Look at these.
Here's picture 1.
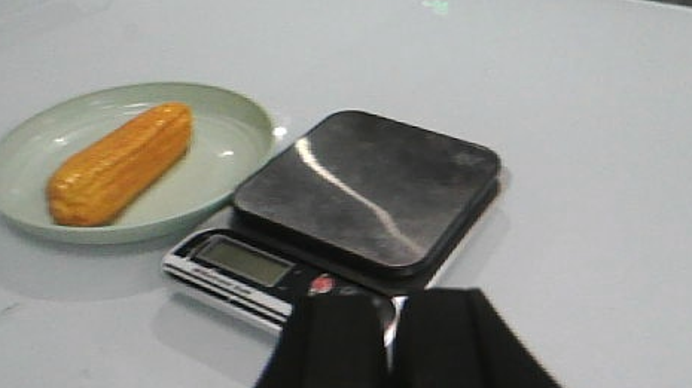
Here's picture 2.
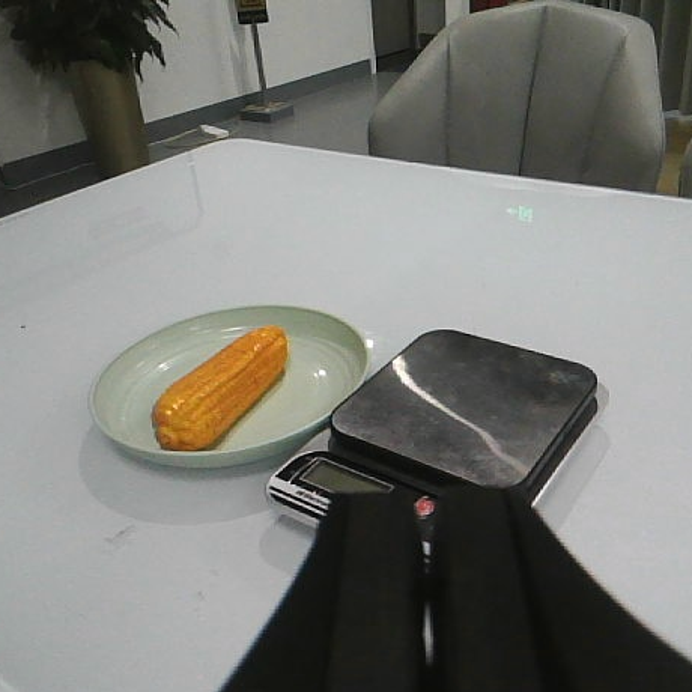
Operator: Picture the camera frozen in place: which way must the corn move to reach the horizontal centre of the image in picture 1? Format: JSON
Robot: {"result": "right"}
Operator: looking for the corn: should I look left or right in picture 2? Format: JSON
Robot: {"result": "left"}
